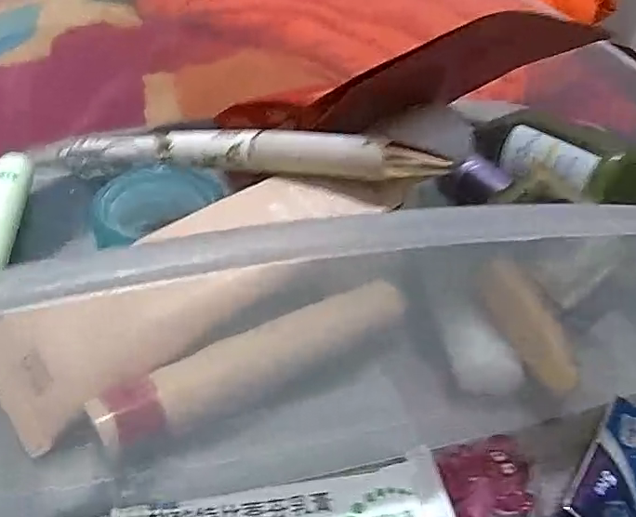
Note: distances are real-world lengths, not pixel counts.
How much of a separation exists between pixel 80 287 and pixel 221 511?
6.4 cm

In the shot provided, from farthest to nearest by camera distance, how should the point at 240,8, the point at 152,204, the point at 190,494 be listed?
1. the point at 240,8
2. the point at 152,204
3. the point at 190,494

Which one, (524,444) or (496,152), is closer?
(524,444)

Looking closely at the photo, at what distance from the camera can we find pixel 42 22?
168mm

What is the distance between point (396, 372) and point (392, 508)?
3.4 centimetres

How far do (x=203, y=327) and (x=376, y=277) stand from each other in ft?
0.08

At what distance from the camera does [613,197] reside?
0.16 metres

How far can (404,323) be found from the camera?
0.283 feet

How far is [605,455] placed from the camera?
128mm

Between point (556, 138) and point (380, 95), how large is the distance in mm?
72

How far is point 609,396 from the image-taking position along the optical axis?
0.15 metres

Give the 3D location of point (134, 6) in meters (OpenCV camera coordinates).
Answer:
(-0.059, -0.090, 0.177)

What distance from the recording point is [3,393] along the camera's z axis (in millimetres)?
66

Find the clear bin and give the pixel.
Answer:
(332, 333)

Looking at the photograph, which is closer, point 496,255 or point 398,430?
point 496,255

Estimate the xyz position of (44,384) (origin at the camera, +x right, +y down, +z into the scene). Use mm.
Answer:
(-36, 16, 68)

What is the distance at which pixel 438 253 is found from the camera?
76 mm

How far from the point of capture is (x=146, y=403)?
0.08m
